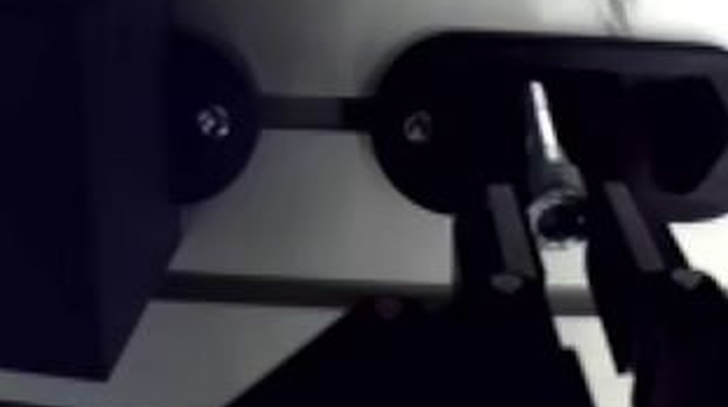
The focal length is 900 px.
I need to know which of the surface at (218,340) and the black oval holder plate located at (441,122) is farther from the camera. surface at (218,340)
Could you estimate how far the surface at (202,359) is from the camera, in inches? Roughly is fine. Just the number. 10
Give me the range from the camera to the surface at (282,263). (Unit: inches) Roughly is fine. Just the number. 9
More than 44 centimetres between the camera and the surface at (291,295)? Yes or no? No.
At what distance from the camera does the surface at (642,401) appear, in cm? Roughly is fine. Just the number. 14
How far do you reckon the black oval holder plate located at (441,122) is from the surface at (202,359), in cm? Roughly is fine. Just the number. 10
